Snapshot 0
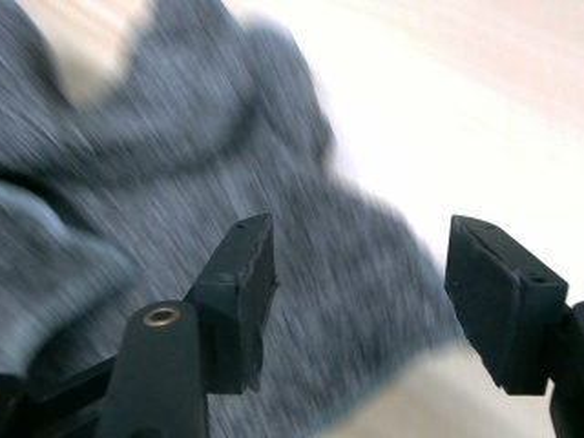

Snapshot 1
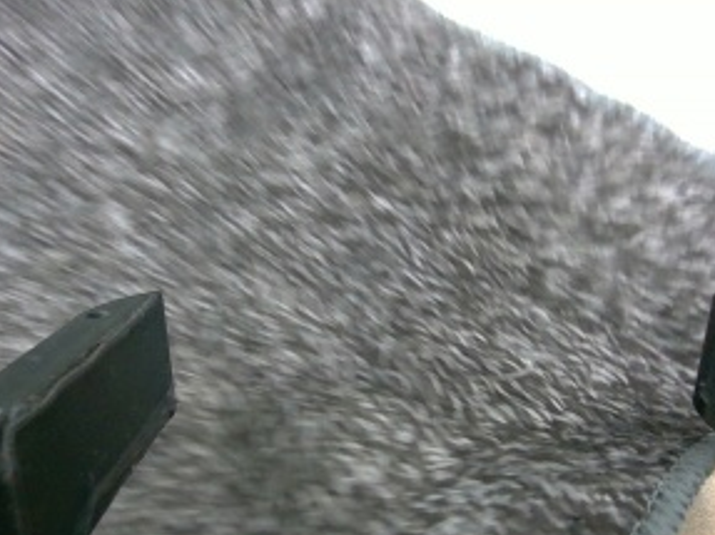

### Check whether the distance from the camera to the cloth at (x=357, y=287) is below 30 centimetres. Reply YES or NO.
YES

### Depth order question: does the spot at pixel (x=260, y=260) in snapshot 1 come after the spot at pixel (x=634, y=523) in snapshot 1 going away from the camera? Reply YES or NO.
YES

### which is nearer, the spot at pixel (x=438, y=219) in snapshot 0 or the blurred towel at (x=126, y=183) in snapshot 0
The spot at pixel (x=438, y=219) in snapshot 0

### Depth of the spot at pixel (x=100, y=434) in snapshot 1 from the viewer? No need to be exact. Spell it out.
Seven centimetres

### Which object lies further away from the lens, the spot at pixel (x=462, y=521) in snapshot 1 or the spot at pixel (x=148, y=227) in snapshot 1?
The spot at pixel (x=148, y=227) in snapshot 1

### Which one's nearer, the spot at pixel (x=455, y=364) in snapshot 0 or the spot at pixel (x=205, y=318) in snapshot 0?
The spot at pixel (x=205, y=318) in snapshot 0

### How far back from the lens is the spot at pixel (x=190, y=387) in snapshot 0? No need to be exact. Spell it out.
Five centimetres

